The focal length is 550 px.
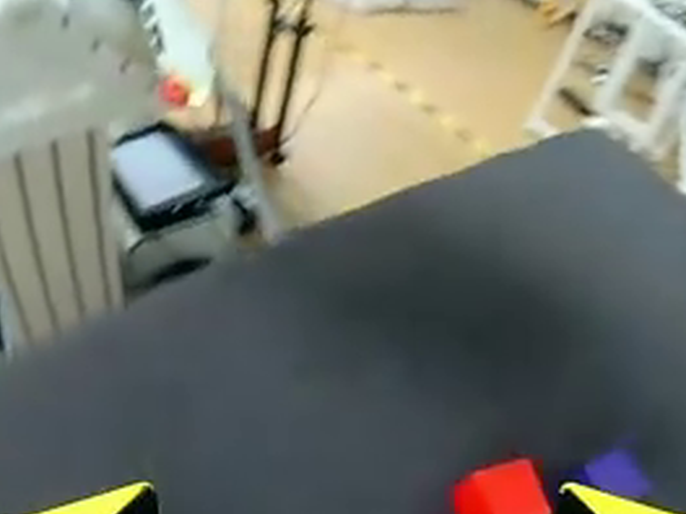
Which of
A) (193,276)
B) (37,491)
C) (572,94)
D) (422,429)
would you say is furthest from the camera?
(572,94)

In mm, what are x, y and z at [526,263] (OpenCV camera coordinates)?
(127, 3, 368)

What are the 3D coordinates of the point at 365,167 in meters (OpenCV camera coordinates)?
(0.069, -0.289, 1.754)

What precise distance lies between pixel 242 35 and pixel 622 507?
2.406 m

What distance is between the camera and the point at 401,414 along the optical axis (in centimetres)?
26.2

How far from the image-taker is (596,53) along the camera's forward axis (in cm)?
332.3

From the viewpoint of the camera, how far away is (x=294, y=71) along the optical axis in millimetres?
1436

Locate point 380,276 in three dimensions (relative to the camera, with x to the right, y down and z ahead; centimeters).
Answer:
(2.2, 1.1, 32.5)

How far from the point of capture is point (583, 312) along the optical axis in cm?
34.7

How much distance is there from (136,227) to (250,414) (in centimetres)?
72.2

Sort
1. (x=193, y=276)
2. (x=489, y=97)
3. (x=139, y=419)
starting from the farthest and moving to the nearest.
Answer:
(x=489, y=97) > (x=193, y=276) > (x=139, y=419)

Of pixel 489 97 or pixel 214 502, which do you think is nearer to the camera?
pixel 214 502

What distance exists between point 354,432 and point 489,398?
80 mm

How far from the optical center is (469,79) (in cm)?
243.9

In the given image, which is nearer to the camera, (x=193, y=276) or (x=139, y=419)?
(x=139, y=419)

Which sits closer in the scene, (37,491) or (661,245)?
(37,491)

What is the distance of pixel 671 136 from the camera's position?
2583 mm

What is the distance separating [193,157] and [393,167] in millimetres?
915

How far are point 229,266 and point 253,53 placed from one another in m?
2.015

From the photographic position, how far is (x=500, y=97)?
2.394 meters

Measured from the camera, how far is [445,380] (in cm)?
28.3

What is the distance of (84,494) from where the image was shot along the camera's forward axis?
19.7 centimetres

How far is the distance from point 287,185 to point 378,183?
0.294 metres
